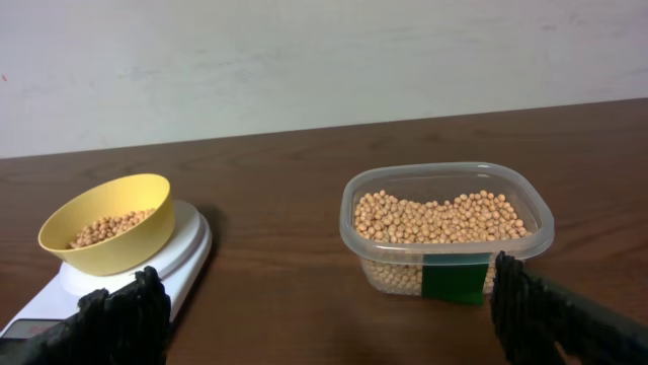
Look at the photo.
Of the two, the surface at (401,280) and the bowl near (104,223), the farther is the bowl near (104,223).
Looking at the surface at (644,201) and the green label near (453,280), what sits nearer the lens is the green label near (453,280).
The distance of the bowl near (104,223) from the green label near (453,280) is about 35.1 centimeters.
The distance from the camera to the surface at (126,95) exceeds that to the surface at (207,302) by 31.4 centimeters.
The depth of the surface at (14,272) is 39.0 centimeters.
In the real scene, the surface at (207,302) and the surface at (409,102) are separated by 45.8 centimeters, point to point.
